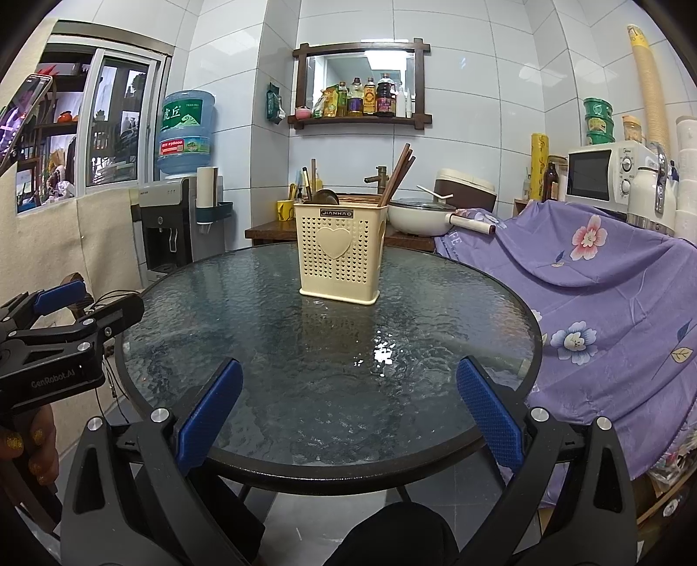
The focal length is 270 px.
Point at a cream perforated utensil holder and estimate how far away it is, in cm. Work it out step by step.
Location: (340, 238)
Edges: (298, 247), (381, 255)
Size in pixels = √((381 - 298)² + (255 - 247)²) = 83 px
Real size ≈ 13.6 cm
Depth = focal length × real size / size in pixels = 270 × 13.6 / 83 = 44.2 cm
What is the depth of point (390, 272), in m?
0.599
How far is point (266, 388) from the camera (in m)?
0.246
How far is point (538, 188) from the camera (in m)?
1.009
